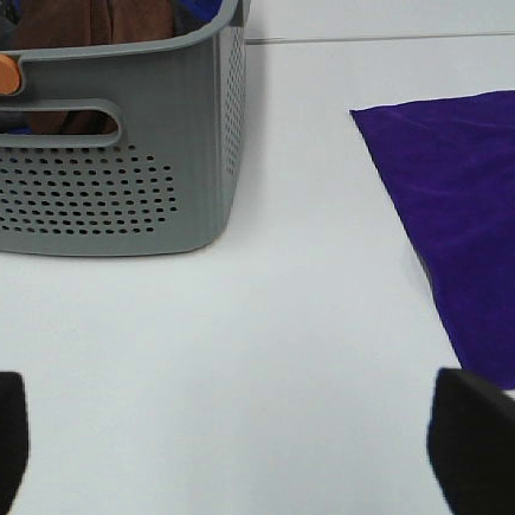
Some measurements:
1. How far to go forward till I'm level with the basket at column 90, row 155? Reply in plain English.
About 28.5 centimeters.
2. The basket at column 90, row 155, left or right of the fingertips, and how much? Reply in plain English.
About 8.7 centimeters to the left, I think.
